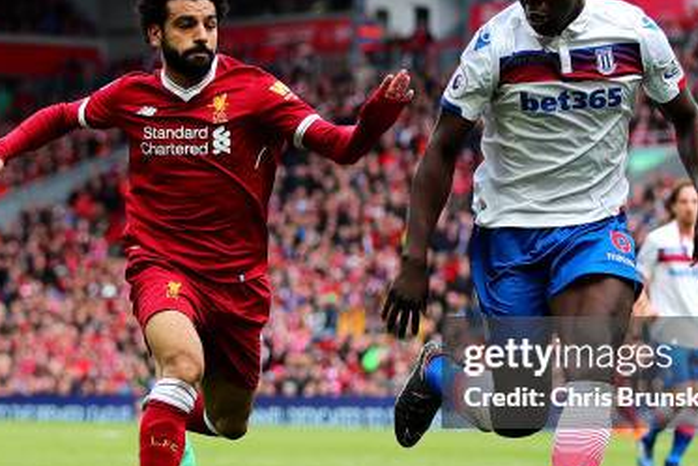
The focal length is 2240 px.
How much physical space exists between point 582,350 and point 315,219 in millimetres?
33071

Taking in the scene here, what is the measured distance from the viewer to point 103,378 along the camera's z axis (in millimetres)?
41497

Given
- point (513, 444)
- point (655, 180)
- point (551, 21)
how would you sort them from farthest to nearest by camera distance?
point (655, 180) > point (513, 444) > point (551, 21)

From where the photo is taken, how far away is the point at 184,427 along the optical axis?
10.5m

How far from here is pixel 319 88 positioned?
4802 cm

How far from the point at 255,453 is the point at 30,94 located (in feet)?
107

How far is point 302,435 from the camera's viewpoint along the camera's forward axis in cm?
3236

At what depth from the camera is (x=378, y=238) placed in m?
40.5

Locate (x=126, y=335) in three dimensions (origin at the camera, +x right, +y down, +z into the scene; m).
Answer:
(-4.23, 1.95, 42.47)

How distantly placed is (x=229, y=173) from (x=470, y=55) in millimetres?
1745

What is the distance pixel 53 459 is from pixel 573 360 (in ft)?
51.6

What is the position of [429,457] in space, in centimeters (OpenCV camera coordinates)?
(90, 250, 2498)

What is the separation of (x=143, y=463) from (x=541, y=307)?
1952 millimetres

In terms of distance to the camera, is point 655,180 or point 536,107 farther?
point 655,180

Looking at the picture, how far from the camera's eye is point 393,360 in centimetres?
3637

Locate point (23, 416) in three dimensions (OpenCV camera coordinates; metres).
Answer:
(-6.23, 3.51, 42.83)

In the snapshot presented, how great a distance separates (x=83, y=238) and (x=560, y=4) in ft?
127

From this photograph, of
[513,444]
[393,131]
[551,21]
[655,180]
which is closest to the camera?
[551,21]

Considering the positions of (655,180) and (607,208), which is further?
(655,180)

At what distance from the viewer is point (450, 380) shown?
10436 mm

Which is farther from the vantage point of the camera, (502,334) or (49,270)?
(49,270)

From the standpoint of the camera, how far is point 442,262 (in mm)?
37630

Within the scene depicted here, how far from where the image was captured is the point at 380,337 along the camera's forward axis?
3696 centimetres
